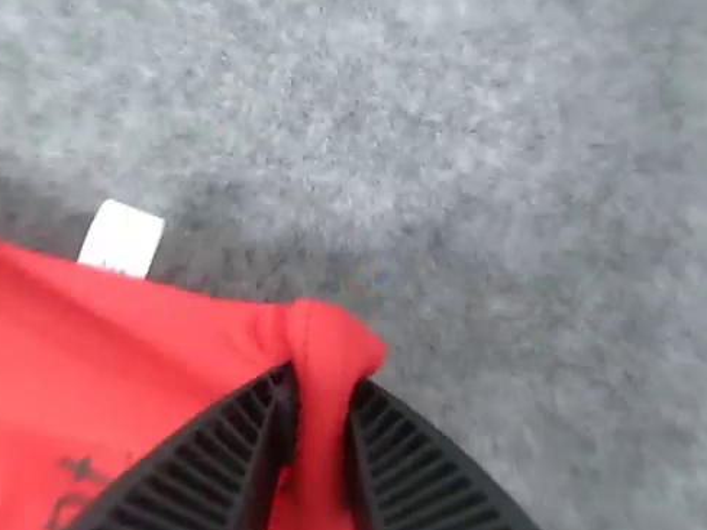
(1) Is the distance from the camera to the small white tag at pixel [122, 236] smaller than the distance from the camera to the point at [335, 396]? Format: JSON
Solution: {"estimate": false}
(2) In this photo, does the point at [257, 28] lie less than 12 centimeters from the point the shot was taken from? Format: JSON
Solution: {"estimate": false}
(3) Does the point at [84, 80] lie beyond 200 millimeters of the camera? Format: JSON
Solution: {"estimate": false}
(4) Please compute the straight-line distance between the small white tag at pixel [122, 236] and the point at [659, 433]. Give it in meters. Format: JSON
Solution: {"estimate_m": 0.157}
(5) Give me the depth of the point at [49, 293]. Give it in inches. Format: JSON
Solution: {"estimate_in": 6.1}
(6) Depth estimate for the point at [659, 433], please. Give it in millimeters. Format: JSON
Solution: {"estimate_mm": 184}
